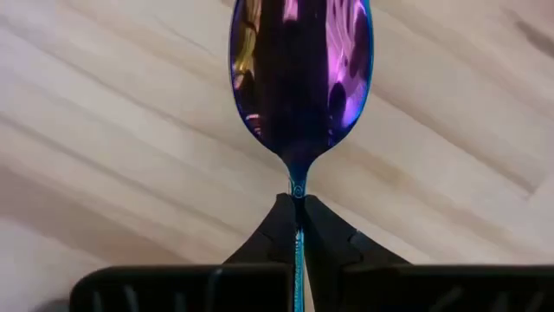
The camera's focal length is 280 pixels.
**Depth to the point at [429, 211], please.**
I'd say 147 mm.

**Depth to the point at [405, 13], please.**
I'd say 129 mm.

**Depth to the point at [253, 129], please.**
I'd say 101 mm.

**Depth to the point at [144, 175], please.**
I'd say 151 mm.

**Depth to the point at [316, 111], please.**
I'd say 100 mm.

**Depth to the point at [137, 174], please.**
I'd say 151 mm.

